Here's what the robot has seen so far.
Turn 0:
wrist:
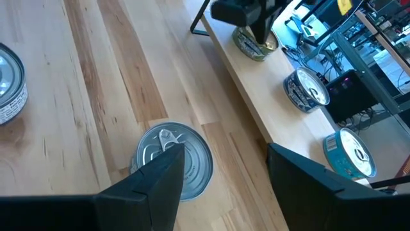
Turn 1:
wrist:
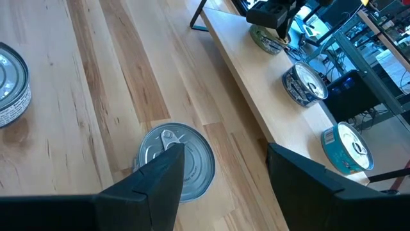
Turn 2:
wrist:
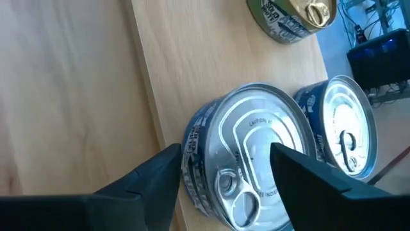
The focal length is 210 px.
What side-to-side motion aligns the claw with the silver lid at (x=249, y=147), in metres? right by 0.011
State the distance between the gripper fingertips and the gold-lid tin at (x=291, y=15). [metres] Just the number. 0.120
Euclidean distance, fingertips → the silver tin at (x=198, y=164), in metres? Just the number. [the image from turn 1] 0.126
